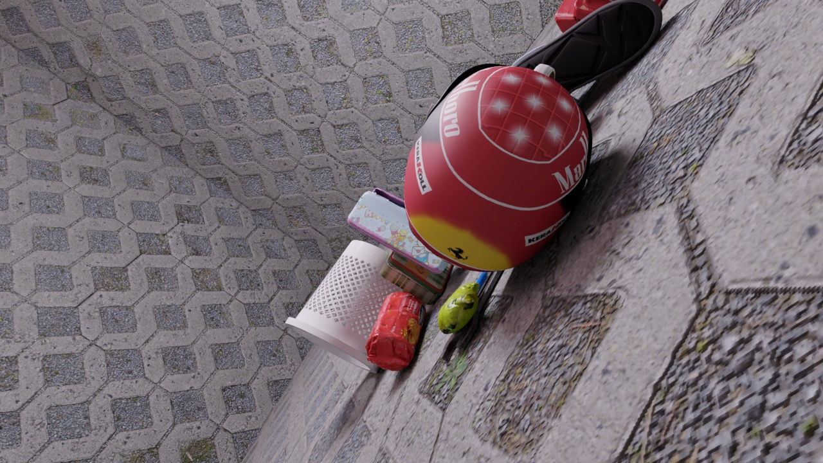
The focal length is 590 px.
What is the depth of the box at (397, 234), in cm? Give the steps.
Endpoints: (352, 209), (449, 265)
Physical size ≈ 19.9 cm
Size in pixels = √((449 − 352)² + (265 − 209)²) = 112 px
Distance from the camera = focal length × physical size / size in pixels = 590 × 19.9 / 112 = 104.8 cm
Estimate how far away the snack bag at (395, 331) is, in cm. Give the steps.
Endpoints: (412, 295), (382, 368)
Physical size ≈ 13.1 cm
Size in pixels = √((412 − 382)² + (368 − 295)²) = 79 px
Distance from the camera = focal length × physical size / size in pixels = 590 × 13.1 / 79 = 97.8 cm
